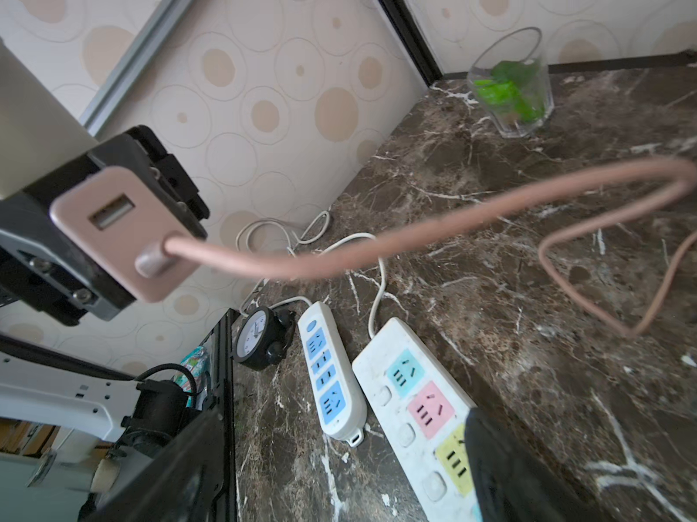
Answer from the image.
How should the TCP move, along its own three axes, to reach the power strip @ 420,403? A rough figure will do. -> right: 7cm / down: 14cm / forward: 12cm
